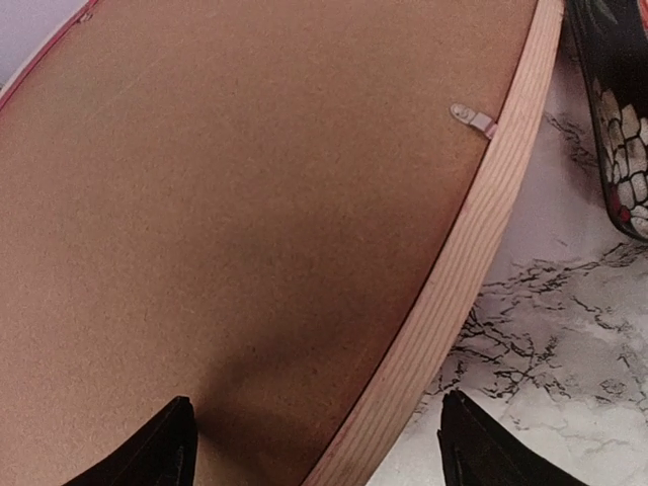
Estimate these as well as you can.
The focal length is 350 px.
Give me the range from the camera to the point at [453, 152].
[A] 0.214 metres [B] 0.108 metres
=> [B]
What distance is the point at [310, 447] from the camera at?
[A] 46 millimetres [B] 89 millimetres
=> [B]
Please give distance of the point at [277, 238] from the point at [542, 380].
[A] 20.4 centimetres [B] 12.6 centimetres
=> [B]
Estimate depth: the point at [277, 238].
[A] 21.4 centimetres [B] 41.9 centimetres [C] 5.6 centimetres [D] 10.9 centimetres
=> [D]
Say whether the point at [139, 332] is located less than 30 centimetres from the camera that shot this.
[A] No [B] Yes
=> [B]
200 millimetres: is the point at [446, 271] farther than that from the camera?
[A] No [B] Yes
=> [A]
